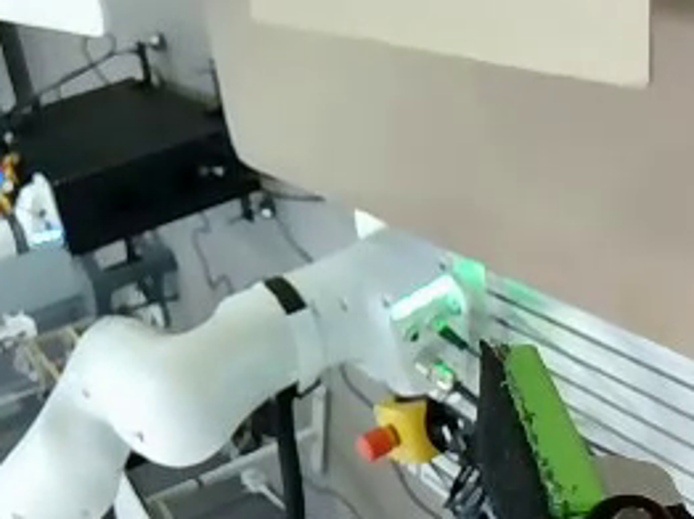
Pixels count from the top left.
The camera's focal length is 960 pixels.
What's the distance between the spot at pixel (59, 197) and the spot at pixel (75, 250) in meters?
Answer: 0.17 meters
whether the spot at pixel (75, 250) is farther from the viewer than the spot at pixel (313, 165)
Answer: Yes
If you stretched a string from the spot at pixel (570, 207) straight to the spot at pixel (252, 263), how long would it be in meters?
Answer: 2.71 meters
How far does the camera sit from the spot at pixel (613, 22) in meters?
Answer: 0.37 meters
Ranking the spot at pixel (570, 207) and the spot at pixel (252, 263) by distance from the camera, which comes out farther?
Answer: The spot at pixel (252, 263)
